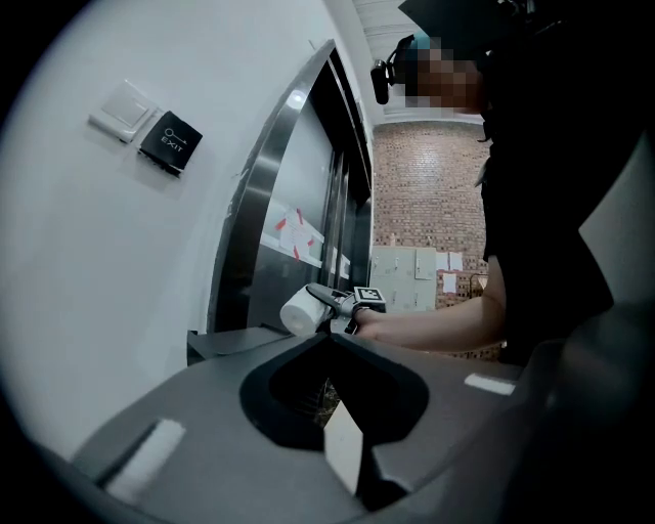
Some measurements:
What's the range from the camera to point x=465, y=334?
172 millimeters.

